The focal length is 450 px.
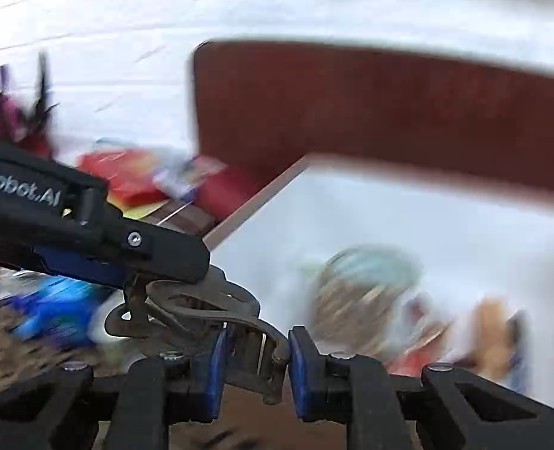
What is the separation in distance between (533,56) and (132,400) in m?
0.440

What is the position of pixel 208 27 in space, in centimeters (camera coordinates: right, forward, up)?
(-7.9, 48.5, 23.2)

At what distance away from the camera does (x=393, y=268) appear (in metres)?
0.442

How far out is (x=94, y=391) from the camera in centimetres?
8.0

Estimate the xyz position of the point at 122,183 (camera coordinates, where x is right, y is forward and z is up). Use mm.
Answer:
(-162, 450, 45)

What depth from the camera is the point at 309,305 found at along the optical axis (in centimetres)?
35.8

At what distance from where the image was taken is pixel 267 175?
522 mm

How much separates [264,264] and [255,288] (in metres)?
0.024

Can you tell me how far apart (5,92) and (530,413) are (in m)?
0.863

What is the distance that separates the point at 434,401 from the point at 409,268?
355 mm

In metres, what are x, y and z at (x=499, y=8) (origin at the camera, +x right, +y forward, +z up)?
(0.214, 0.352, 0.207)

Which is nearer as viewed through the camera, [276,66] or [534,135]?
[534,135]

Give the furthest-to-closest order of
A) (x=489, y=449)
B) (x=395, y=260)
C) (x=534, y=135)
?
(x=395, y=260)
(x=534, y=135)
(x=489, y=449)

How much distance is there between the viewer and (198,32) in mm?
493

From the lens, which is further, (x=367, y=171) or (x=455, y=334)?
(x=367, y=171)

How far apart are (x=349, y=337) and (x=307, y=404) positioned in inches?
10.58

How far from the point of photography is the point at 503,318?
36.1cm

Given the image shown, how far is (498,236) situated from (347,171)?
172 mm

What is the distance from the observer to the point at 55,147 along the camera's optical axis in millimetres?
685

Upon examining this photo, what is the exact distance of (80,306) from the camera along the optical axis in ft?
1.228

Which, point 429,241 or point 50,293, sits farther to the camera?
point 429,241

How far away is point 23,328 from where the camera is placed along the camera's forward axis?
0.403 metres

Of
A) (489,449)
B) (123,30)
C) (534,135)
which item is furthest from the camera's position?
(123,30)
